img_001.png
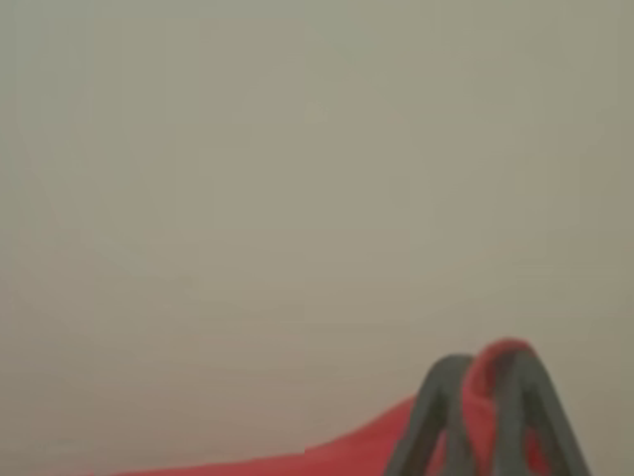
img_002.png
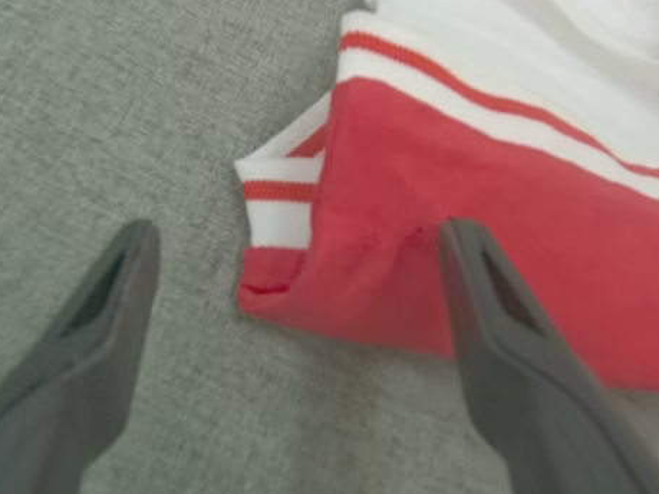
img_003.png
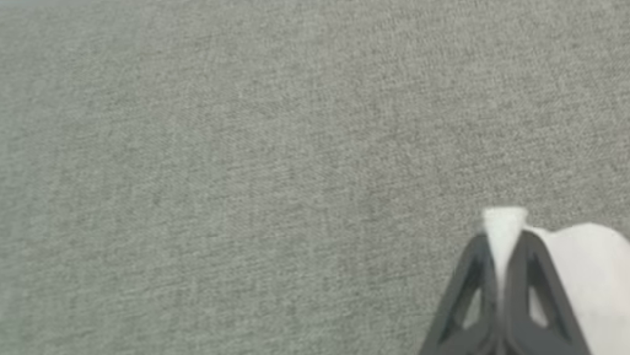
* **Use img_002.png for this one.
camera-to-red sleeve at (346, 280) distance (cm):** 11.7
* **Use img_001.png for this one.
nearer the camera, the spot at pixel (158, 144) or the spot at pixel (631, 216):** spot at pixel (631, 216)
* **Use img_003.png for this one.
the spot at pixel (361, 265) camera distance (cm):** 13.4
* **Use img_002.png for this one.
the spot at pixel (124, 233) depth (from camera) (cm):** 10.2
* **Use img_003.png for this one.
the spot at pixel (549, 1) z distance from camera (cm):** 16.2
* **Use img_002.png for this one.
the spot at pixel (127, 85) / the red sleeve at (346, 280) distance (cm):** 5.9
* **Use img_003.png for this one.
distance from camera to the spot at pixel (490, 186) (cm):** 13.5
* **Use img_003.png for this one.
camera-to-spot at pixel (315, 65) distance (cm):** 17.2
